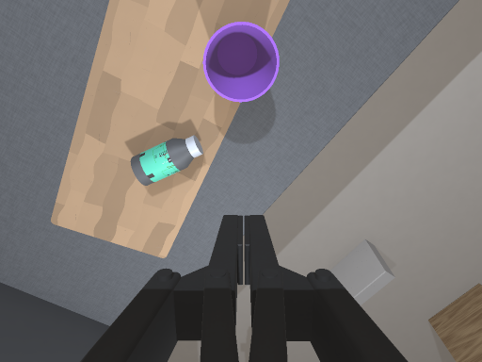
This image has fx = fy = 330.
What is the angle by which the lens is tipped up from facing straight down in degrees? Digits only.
28
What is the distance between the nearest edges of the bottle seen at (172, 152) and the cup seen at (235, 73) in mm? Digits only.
90
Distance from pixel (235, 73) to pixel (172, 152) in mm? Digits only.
140
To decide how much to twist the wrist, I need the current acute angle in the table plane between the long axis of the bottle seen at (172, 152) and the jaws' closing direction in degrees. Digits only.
24
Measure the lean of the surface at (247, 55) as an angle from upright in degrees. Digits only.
90
